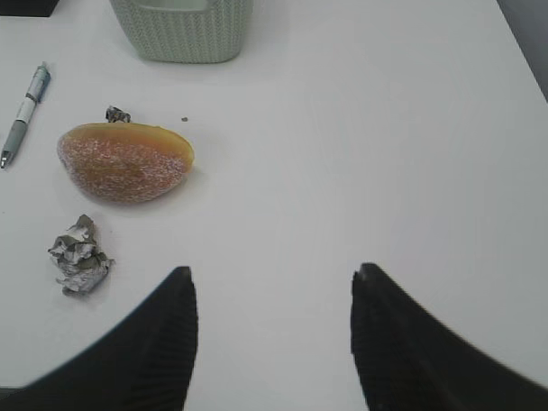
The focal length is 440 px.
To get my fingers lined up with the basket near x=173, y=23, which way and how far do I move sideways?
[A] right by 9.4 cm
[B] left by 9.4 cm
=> B
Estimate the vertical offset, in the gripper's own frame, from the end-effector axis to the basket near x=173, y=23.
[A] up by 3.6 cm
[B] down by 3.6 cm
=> A
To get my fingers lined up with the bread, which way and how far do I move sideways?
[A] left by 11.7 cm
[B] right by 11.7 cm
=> A
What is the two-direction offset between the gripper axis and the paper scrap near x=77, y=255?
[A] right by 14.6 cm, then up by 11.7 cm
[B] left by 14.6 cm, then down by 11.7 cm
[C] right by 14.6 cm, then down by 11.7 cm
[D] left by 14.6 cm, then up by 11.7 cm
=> B
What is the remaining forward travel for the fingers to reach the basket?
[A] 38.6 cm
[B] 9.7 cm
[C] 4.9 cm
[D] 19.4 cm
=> A
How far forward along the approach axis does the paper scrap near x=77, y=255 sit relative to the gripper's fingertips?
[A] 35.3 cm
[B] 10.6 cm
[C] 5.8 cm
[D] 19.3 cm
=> D
